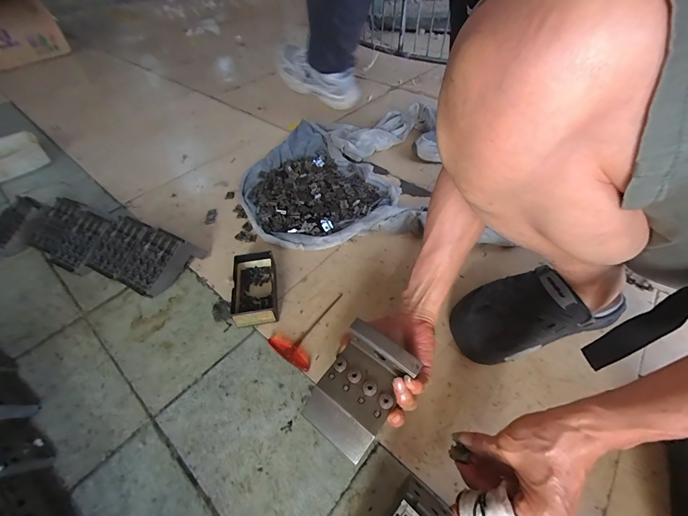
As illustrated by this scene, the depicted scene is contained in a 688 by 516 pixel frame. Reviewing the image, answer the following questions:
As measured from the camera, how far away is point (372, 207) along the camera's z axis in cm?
68.1

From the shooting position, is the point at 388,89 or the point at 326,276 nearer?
the point at 326,276

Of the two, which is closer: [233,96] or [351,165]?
[351,165]

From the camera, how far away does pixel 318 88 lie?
917 millimetres

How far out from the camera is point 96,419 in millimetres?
419

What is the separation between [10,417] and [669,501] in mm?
810

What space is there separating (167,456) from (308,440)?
0.586ft

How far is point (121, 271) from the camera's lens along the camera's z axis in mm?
563

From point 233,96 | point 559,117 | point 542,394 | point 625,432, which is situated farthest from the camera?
point 233,96

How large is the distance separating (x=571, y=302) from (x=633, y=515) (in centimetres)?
23.9

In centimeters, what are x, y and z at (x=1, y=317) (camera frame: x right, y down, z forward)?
(-58.2, 10.1, 51.8)

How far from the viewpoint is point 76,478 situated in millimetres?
377

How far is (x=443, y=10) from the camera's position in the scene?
1.067m

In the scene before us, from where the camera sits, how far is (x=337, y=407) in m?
0.337

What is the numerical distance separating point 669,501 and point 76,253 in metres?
0.953

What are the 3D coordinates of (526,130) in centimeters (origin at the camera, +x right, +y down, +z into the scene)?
(9.1, -6.3, 15.2)

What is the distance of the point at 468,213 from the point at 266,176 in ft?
1.812

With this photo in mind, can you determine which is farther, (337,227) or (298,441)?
(337,227)

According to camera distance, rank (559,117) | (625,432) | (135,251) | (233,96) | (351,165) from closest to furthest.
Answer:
(559,117) < (625,432) < (135,251) < (351,165) < (233,96)

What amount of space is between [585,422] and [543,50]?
0.286 m

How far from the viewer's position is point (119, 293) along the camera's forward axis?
0.567 metres

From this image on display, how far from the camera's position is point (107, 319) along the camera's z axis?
52.9 centimetres

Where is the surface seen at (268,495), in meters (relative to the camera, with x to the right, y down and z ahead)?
(-0.089, 0.282, 0.362)
